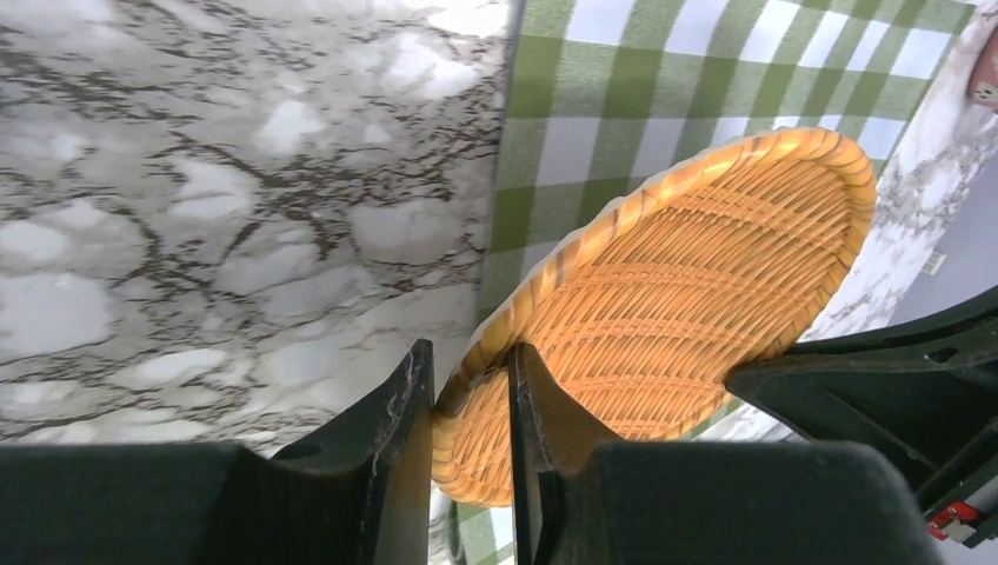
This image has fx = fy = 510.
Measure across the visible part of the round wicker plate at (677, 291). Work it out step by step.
Actual span ~ 16.9 cm
Opposite edges: (440, 483), (861, 150)
Span in pixels = sqrt((861 - 440)**2 + (483 - 150)**2) = 537 px
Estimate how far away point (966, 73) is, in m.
0.39
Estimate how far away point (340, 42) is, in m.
0.12
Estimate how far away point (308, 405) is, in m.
0.17
